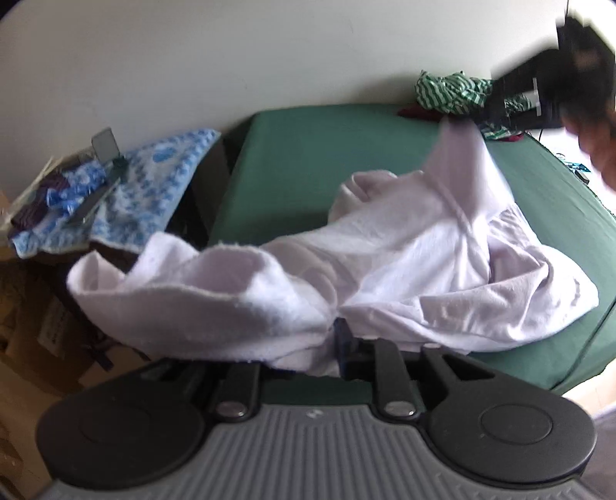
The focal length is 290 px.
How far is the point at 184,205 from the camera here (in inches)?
29.64

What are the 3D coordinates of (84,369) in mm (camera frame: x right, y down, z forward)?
(-824, 401, 724)

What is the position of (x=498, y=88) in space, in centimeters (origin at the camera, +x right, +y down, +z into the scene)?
(16.7, -15.2, 18.1)

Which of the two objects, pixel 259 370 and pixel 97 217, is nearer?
pixel 259 370

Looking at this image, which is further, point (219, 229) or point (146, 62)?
point (146, 62)

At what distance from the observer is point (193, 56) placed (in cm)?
59.6

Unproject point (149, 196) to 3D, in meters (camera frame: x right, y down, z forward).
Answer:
(-0.332, -0.125, 0.503)

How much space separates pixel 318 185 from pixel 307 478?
1.385 feet

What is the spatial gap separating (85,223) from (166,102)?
17.71 inches

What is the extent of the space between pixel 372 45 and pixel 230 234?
659 mm

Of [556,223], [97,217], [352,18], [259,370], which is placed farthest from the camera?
[352,18]

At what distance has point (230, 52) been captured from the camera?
606mm

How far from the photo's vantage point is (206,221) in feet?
2.97

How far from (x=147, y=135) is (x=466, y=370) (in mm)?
988

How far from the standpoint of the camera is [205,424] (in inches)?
2.11

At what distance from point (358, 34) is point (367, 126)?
0.30 m

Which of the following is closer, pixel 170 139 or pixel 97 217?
pixel 97 217

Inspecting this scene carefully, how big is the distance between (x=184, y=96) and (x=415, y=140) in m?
0.65

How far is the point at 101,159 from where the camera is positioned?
0.58 metres

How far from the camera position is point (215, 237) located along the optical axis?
365mm

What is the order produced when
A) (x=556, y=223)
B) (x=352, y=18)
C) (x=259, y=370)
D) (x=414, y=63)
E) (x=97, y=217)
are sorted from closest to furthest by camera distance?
(x=259, y=370) → (x=556, y=223) → (x=97, y=217) → (x=352, y=18) → (x=414, y=63)

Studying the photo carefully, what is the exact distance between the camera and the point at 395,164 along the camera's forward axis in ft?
1.55

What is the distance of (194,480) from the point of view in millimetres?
37
